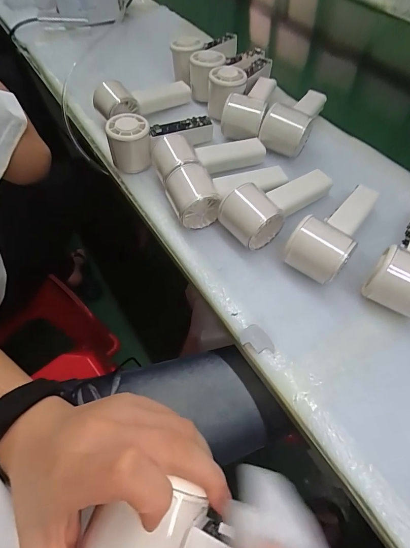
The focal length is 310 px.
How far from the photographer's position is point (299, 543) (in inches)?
5.66

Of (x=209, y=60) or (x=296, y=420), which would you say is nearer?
(x=296, y=420)

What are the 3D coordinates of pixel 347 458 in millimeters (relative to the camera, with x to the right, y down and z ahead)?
(119, 153, 261)

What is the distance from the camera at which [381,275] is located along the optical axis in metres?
0.294

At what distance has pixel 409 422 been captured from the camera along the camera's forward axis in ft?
0.904

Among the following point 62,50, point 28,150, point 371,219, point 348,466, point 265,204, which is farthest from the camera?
point 62,50

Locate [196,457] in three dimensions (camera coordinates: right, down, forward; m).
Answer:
(-0.004, 0.090, 0.155)

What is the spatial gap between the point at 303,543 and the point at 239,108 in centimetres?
46.1

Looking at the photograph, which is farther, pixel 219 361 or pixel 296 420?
pixel 219 361

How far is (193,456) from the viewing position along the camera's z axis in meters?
0.154

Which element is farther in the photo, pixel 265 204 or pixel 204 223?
pixel 204 223

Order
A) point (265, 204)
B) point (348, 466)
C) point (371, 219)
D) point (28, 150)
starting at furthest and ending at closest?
point (28, 150)
point (371, 219)
point (265, 204)
point (348, 466)

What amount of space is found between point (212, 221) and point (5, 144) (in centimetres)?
27.7

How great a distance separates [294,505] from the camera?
16.1 cm

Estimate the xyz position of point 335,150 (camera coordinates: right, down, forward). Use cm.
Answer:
(19.4, -18.4, 46.9)

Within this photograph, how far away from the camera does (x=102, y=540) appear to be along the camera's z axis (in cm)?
15.2

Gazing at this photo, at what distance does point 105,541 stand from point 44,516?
1.23 inches

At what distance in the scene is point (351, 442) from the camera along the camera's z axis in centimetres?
26.7

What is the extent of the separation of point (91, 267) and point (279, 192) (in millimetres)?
1123

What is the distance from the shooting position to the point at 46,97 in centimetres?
84.7

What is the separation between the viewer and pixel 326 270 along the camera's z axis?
313mm

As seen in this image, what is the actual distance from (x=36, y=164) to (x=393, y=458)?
0.552 m

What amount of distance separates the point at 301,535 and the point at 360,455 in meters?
0.144
